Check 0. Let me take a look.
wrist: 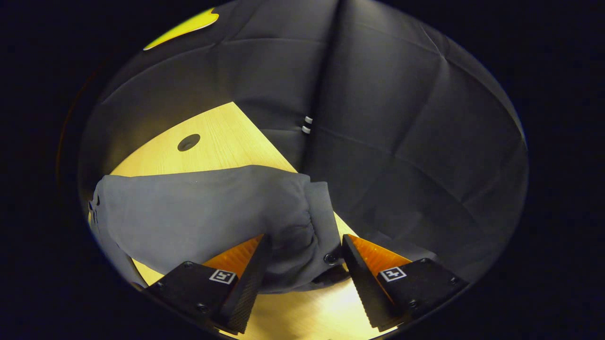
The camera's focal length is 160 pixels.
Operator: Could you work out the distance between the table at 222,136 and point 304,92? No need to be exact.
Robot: ~34 centimeters
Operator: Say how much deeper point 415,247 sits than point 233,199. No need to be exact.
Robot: Roughly 28 centimeters.
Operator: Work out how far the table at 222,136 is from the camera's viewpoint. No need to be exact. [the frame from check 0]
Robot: The camera is 27 centimeters from the table at 222,136.
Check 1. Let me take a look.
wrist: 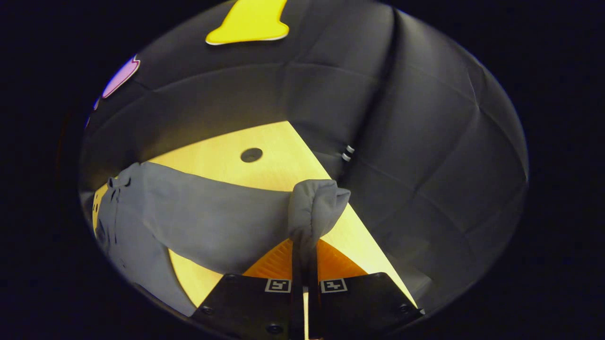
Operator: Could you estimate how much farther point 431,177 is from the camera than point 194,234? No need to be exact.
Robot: By about 17 centimeters.
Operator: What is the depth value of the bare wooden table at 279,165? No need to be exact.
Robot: Depth: 30 centimeters.
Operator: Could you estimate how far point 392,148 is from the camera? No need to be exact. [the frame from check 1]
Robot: Estimated at 41 centimeters.
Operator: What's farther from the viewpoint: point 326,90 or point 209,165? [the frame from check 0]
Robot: It would be point 326,90.
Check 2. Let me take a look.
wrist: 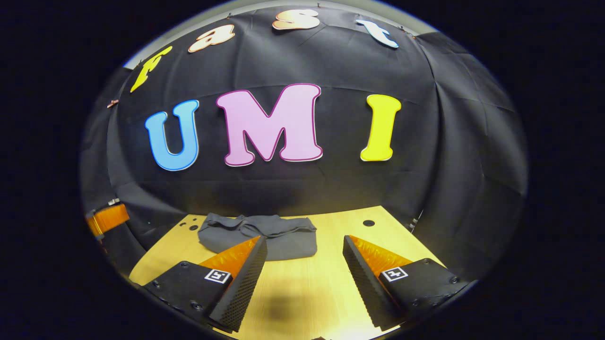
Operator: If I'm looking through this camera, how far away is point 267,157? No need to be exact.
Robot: I'd say 53 centimeters.
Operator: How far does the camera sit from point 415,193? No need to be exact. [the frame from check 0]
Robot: 40 centimeters, roughly.
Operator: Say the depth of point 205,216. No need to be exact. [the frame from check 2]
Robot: About 67 centimeters.
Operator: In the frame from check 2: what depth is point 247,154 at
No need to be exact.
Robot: Around 52 centimeters.
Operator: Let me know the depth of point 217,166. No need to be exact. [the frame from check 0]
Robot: Estimated at 22 centimeters.
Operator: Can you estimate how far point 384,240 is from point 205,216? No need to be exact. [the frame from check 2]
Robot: Close to 86 centimeters.
